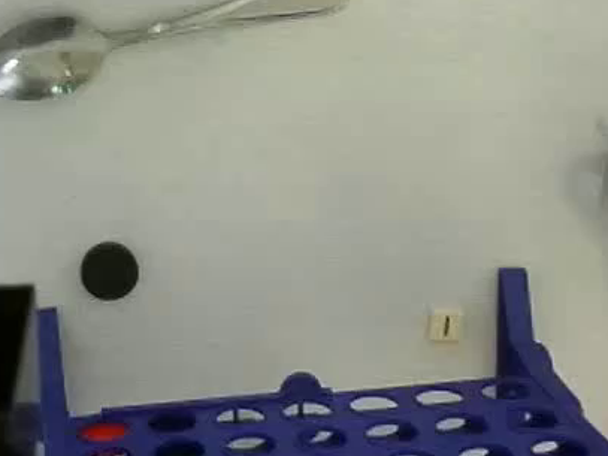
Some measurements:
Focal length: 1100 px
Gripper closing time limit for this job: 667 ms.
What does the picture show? A pale surface with a blue game rack holding some discs, a dark round disc, a small letter tile and a metal spoon.
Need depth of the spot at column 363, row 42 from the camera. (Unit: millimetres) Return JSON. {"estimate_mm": 592}
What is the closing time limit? 667 ms
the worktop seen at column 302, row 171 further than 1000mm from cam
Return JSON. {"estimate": false}
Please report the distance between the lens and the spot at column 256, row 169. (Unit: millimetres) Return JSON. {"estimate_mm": 600}
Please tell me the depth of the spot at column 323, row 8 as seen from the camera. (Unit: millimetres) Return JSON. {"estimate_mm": 579}
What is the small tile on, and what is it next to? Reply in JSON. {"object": "small tile", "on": "pale surface", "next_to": "blue rack"}
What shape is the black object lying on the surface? It is round and flat, like a disc.
